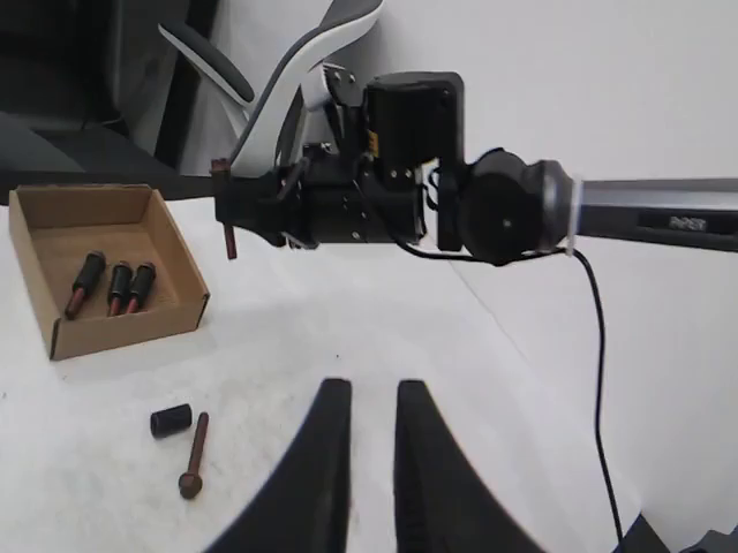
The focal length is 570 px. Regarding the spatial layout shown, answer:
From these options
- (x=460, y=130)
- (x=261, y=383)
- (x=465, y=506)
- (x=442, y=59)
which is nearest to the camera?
(x=465, y=506)

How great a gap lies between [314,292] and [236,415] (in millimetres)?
197

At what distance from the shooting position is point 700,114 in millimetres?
561

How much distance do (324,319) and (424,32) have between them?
1.472 feet

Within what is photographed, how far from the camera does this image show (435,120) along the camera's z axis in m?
0.33

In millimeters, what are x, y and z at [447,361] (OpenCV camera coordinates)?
(88, 123, 639)

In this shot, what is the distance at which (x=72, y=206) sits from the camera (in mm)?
554

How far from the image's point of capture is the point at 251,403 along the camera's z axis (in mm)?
482

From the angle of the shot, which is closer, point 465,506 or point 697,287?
point 465,506

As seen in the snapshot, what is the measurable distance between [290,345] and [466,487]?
1.609 ft

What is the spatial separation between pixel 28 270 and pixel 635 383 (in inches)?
24.29

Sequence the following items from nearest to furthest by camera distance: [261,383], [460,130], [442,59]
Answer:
[460,130], [261,383], [442,59]

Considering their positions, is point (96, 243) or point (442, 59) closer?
point (96, 243)

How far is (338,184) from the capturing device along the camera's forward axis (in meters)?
0.37

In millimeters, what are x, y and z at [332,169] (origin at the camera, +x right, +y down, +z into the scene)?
(-24, -54, 373)

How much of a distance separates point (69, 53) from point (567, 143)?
56.73 inches

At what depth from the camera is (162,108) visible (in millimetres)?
1447

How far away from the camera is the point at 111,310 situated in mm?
495

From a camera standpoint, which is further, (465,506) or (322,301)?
(322,301)

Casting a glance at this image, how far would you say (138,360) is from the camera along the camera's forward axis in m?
0.47

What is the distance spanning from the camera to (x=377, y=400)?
54.5 cm

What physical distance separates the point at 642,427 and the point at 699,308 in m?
0.15

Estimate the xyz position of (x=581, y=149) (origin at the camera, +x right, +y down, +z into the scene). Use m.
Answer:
(0.241, -0.117, 0.652)
